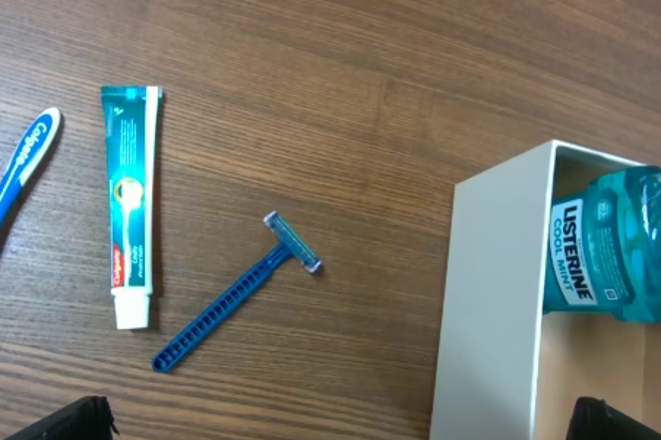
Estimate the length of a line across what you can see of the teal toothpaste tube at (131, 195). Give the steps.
Actual span: about 14.1 cm
Opposite edges: (131, 86), (131, 328)
Apparent span = 328 - 86 = 242 px
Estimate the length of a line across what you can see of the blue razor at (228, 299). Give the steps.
Actual span: about 11.1 cm
Opposite edges: (154, 366), (298, 236)
Apparent span = sqrt((298 - 154)^2 + (366 - 236)^2) = 194 px
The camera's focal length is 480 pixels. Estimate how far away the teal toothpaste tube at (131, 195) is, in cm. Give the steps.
Distance = focal length * actual span / apparent span = 480 * 14.1 / 242 = 28.0 cm
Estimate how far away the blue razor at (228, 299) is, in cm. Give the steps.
Distance = focal length * actual span / apparent span = 480 * 11.1 / 194 = 27.5 cm
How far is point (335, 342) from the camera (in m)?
0.304
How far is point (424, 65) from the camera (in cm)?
34.7
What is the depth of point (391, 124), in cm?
33.3
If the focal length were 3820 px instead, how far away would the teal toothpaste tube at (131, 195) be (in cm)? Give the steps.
Distance = focal length * actual span / apparent span = 3820 * 14.1 / 242 = 222.6 cm
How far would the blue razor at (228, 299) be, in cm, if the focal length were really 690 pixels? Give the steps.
Distance = focal length * actual span / apparent span = 690 * 11.1 / 194 = 39.5 cm
